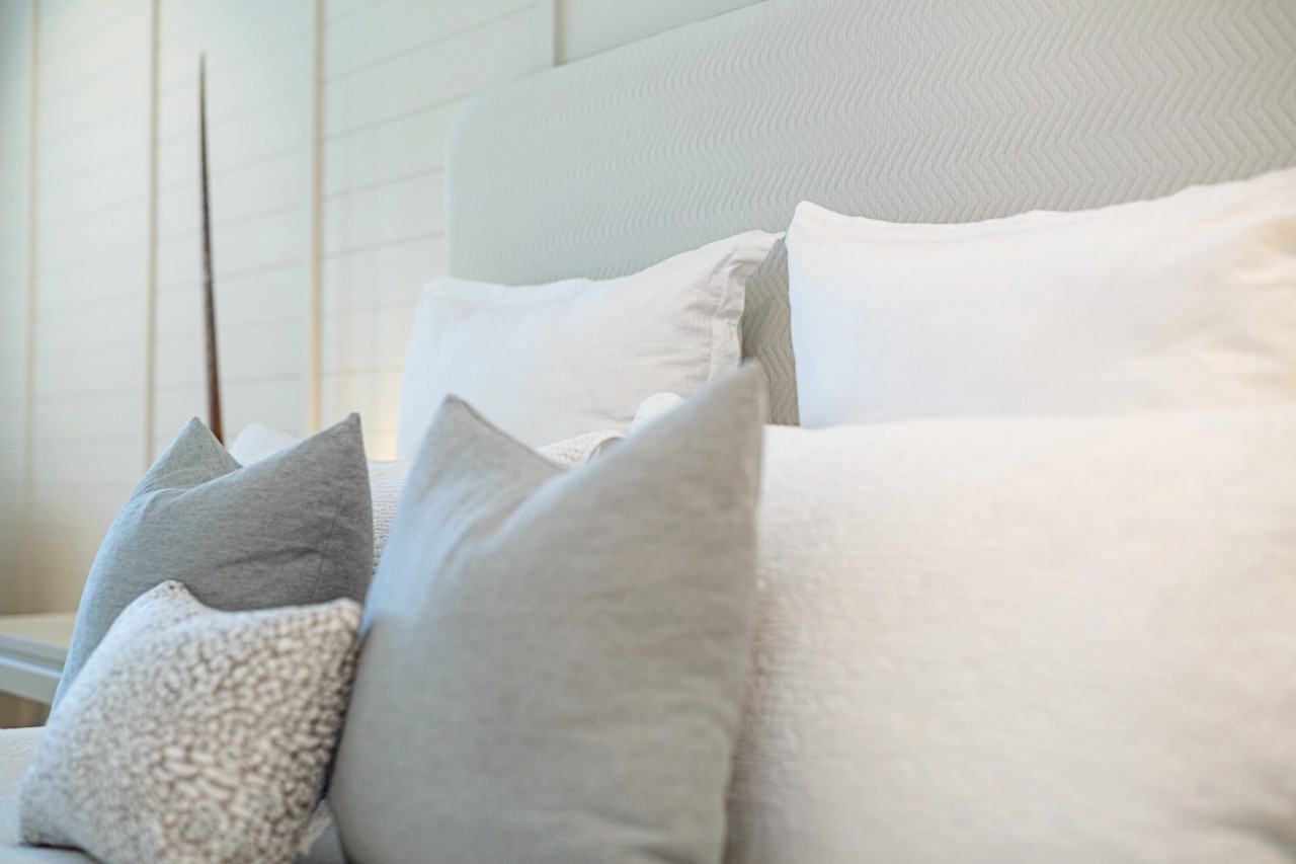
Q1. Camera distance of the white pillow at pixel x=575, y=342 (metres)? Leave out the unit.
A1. 2.413

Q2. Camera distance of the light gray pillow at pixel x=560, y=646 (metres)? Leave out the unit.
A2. 1.395

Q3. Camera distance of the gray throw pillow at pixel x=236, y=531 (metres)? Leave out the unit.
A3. 1.825

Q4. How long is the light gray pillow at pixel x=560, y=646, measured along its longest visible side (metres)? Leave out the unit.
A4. 0.532

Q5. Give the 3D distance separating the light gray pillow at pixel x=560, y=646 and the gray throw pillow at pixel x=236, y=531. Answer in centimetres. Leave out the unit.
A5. 59.5

